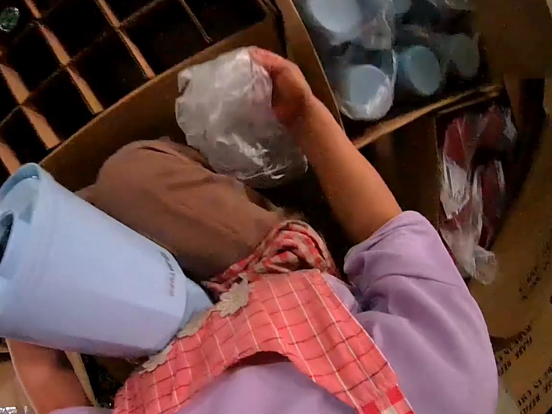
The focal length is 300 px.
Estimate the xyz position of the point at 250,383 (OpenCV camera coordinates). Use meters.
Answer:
(-0.012, 0.134, 0.201)

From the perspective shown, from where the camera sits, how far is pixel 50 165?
41.8 centimetres

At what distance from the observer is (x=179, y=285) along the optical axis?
0.268 meters

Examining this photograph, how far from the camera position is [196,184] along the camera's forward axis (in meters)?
0.303

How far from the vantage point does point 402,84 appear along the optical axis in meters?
0.490

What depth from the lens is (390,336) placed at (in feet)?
0.646

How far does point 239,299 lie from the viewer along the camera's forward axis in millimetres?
266

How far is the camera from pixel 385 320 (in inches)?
8.36

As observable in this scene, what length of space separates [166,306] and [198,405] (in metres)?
0.094

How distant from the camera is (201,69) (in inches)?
12.39

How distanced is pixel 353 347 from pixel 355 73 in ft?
1.354

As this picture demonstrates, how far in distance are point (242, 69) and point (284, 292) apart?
24.5 centimetres

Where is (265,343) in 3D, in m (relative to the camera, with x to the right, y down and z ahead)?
(-0.004, 0.099, 0.205)

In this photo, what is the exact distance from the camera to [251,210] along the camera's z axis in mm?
355

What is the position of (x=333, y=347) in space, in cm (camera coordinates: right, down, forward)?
(4.7, 10.0, 20.2)
